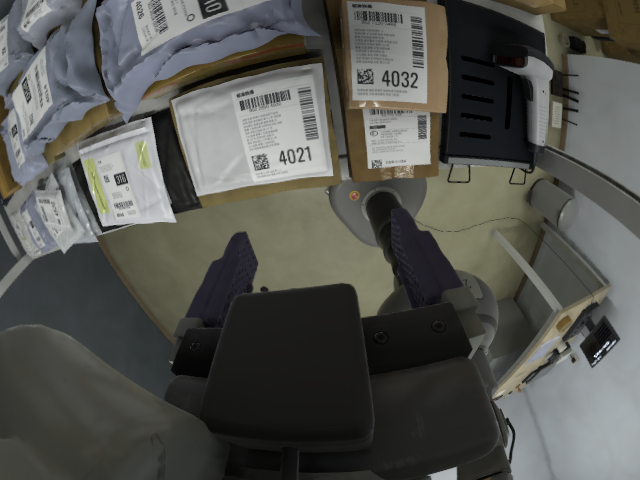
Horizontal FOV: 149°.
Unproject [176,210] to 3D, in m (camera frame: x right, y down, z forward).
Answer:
(-0.252, -0.052, 0.375)

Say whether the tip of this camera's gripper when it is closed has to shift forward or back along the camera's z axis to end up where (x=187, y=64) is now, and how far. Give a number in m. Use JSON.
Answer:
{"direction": "forward", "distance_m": 0.030}

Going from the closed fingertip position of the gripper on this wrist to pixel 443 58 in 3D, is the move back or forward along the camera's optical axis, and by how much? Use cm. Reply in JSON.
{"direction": "forward", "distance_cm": 4.7}

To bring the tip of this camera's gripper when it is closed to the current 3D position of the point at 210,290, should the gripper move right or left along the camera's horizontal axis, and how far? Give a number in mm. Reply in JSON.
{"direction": "left", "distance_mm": 53}

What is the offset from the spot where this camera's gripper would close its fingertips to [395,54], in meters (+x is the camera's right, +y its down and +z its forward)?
(0.084, -0.206, 0.050)

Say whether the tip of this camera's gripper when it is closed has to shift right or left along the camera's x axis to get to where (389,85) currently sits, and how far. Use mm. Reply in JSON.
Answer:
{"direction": "right", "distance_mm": 79}

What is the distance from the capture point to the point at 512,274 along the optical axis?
1.76m

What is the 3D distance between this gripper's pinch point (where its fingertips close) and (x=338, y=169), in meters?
0.18

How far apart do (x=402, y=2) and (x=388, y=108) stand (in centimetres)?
14.0

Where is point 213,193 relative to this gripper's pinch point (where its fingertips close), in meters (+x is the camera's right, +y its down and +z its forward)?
(-0.158, -0.067, 0.174)

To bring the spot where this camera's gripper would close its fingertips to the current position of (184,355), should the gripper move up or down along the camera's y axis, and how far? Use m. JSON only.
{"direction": "down", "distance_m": 0.041}

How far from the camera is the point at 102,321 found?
1.39 meters

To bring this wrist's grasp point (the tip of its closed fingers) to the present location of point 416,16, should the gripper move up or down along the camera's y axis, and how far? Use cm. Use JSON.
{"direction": "up", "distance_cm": 25.2}

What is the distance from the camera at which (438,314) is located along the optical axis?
0.07 meters

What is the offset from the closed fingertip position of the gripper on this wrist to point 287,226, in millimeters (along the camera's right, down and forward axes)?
(-201, -82, 1332)

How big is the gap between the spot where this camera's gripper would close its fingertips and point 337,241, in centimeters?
139.9

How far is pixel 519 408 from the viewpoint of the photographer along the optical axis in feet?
4.72

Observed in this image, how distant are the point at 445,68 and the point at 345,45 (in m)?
0.12

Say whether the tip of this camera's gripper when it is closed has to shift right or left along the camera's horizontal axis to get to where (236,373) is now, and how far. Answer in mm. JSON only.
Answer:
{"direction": "left", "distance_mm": 16}

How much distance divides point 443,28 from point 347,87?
0.481 feet
